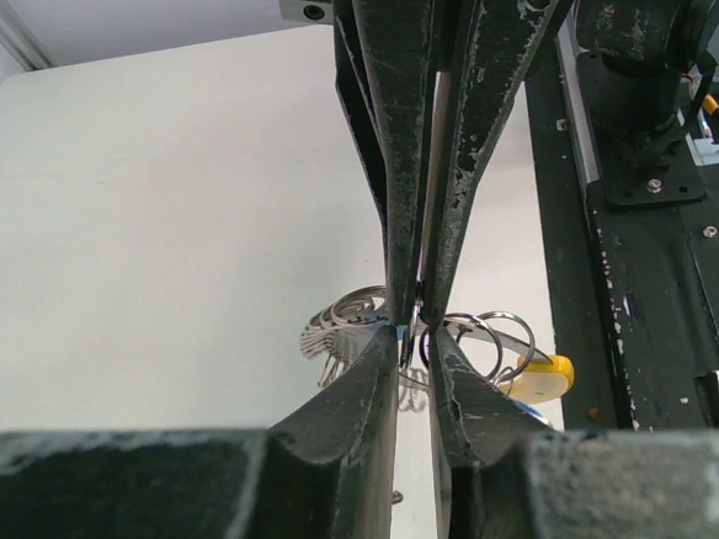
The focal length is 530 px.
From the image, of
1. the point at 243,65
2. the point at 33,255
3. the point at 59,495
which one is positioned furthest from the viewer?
the point at 243,65

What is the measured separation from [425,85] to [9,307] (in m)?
0.53

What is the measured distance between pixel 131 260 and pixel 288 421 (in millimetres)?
463

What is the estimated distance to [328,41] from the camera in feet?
2.11

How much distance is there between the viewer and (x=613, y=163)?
0.40 metres

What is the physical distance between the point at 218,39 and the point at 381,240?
19.46 inches

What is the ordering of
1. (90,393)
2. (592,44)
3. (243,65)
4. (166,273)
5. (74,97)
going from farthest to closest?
(74,97)
(243,65)
(166,273)
(90,393)
(592,44)

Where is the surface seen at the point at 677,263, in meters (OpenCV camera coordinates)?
(0.220, -0.004, 0.344)

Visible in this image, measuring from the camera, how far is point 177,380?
0.41 m

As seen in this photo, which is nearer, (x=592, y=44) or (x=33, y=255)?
(x=592, y=44)

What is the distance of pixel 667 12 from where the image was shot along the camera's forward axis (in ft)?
1.03

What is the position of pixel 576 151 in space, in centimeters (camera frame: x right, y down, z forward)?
(18.6, -10.1, 43.7)

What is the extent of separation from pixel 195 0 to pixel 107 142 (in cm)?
24.1

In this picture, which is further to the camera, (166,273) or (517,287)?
(166,273)

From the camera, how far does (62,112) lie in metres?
0.70

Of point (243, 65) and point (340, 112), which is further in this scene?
point (243, 65)

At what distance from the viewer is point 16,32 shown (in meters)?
0.79

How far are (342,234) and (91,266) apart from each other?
0.24m

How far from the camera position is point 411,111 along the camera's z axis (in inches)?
4.24

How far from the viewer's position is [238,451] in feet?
0.11

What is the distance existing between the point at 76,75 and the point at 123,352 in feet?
1.59

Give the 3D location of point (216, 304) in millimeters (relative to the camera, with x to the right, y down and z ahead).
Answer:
(-114, 29, 445)

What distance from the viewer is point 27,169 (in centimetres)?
64.2
